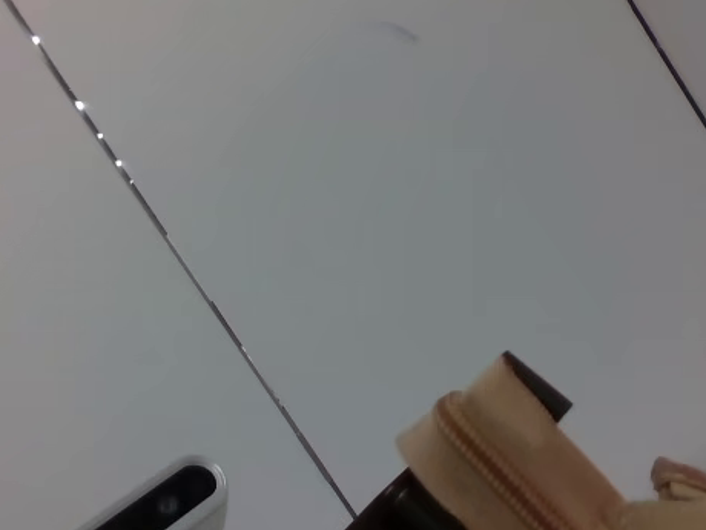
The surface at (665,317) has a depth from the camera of 73.3 cm.
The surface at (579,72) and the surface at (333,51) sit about 19.0 cm from each other.
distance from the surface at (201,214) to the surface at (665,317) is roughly 36.9 cm
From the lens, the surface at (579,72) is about 72.5 cm away.
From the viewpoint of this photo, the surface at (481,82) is 71.7 cm away.
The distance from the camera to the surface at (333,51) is 70.5 cm.
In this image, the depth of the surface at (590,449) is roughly 72.7 cm.
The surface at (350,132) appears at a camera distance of 70.7 cm.
